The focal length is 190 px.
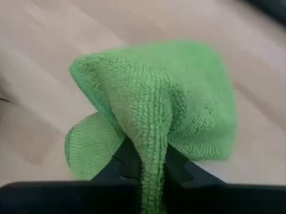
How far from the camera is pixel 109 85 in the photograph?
0.102 meters

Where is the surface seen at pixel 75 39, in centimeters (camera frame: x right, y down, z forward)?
(-8.8, -8.9, 24.6)

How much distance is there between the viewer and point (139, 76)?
0.095 metres

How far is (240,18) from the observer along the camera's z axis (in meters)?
0.288

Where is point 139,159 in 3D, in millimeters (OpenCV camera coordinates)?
(-2, 20, 73)

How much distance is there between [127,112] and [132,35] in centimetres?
19.5

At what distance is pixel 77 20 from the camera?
25.3 centimetres

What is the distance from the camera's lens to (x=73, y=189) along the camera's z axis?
33 millimetres

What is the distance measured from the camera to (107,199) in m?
0.034

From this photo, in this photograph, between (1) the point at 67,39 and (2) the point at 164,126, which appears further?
(1) the point at 67,39

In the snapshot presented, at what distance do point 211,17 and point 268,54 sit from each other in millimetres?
95

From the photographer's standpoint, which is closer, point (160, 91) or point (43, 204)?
point (43, 204)

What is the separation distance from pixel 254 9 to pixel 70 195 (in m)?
0.353

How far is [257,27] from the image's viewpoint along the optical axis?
288 millimetres

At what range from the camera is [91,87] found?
0.362ft

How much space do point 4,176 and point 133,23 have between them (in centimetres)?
24.3

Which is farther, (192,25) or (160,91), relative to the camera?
(192,25)
